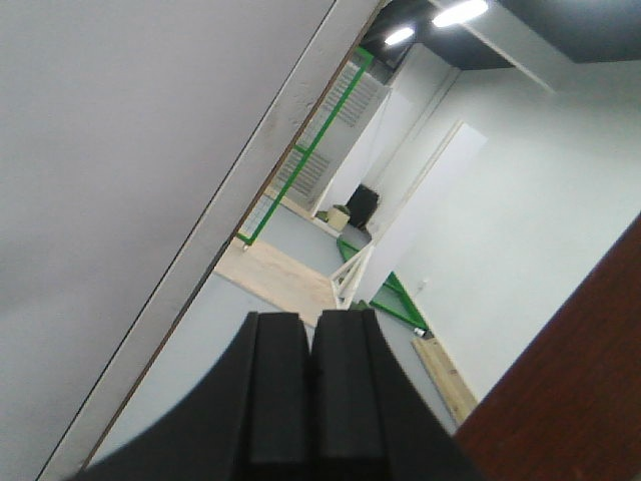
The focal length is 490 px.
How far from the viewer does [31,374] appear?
54.8 cm

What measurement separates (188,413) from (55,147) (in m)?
0.442

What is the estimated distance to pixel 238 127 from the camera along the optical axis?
0.486 m

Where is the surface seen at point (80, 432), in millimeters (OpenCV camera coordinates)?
(-271, 254, 595)

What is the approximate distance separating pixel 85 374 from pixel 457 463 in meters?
0.584

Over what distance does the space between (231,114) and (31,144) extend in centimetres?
18.0

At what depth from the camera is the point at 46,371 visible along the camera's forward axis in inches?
21.73

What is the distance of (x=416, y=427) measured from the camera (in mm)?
76

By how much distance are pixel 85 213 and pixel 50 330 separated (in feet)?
0.465

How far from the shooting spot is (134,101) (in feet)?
1.506

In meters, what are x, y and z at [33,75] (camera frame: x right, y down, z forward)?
(-0.230, -0.120, 0.419)

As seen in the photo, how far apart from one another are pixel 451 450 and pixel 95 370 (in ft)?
1.894

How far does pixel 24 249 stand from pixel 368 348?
0.482m

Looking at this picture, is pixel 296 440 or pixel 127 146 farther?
pixel 127 146

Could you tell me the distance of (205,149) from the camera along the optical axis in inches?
19.23

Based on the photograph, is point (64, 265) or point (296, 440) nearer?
point (296, 440)

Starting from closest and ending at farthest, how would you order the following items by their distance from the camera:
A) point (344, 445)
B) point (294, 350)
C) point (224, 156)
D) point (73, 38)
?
point (344, 445)
point (294, 350)
point (73, 38)
point (224, 156)

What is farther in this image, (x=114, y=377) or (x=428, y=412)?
(x=114, y=377)

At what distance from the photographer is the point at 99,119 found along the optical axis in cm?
45.7

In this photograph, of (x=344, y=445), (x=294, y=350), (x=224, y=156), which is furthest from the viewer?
(x=224, y=156)

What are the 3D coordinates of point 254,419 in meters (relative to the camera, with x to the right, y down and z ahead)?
(-0.009, 0.032, 0.081)

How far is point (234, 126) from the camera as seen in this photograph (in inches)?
19.09

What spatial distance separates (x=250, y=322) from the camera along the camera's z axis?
109mm
